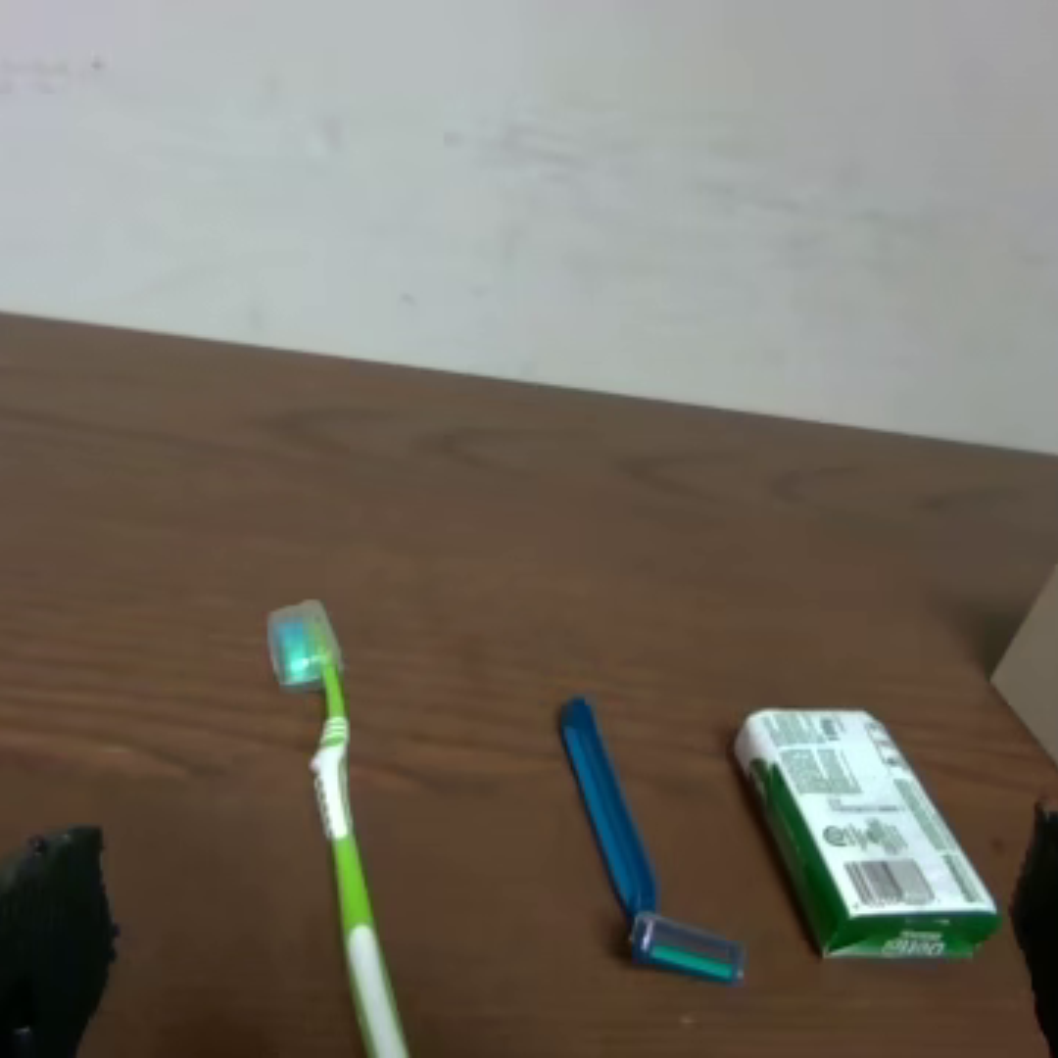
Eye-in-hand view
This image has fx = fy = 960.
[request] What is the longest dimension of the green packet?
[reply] It's 8.9 cm long.
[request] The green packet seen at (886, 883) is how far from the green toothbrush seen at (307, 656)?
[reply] Approximately 20.7 cm.
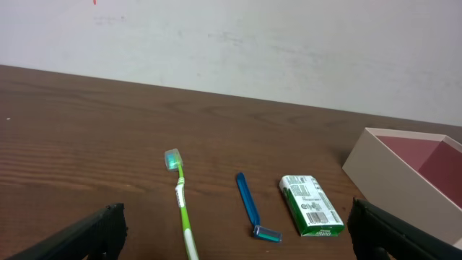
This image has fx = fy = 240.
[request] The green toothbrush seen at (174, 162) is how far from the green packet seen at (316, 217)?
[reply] Approximately 20.7 cm.
